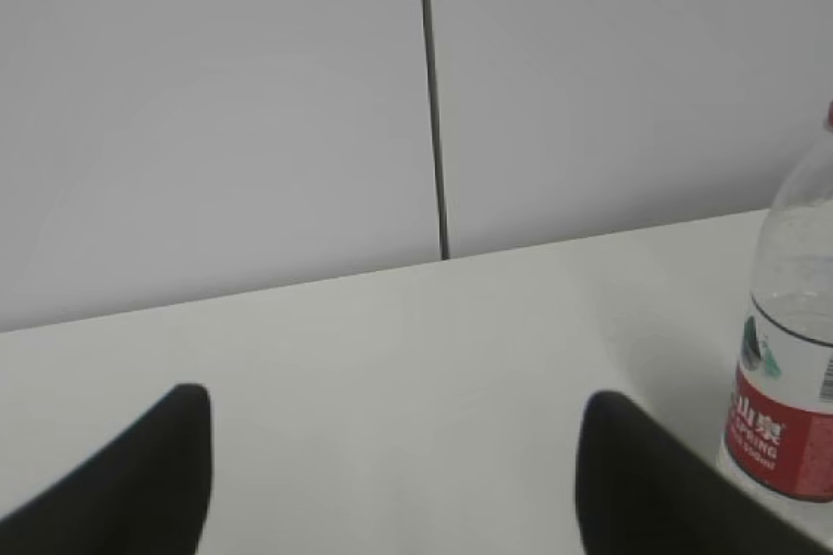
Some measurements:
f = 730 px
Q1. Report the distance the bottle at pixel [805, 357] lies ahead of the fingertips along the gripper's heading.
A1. Roughly 6.2in.

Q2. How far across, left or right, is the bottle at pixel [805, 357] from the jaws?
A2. 6.4in right, more or less.

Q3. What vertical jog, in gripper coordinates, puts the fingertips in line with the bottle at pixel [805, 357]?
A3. It's 3.0in down.

